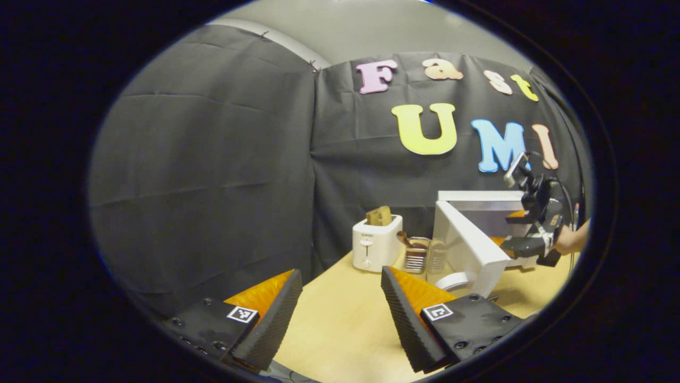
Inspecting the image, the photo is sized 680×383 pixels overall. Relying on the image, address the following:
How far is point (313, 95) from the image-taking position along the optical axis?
97.7 cm

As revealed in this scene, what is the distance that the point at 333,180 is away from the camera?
0.935 m

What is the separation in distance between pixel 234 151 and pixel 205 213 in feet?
0.930

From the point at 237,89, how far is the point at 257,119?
21.5 centimetres

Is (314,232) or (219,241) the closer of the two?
(219,241)

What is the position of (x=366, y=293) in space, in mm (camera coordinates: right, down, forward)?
(71, 302, 380)

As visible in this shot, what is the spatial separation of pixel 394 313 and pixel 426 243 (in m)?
0.506

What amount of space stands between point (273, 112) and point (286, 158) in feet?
0.927

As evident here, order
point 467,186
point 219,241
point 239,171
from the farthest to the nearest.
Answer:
point 467,186
point 239,171
point 219,241

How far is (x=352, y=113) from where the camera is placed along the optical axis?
2.962 ft

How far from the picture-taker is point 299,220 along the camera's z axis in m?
0.829

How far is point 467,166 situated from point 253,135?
1.013 metres

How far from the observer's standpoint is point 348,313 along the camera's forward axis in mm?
303

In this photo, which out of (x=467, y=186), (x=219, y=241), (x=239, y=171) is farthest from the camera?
(x=467, y=186)

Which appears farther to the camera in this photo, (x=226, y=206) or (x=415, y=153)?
(x=415, y=153)

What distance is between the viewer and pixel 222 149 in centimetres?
50.5

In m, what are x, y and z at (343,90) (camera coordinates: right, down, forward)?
(0.027, -0.782, 0.939)

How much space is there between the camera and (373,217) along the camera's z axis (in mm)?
554

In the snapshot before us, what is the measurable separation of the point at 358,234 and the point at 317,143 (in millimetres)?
678

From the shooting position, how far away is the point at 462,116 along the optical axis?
63.7 centimetres

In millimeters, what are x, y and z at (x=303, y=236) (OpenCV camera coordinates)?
(-190, 252, 838)

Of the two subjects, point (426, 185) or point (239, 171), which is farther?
point (426, 185)

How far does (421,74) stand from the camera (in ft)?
2.399
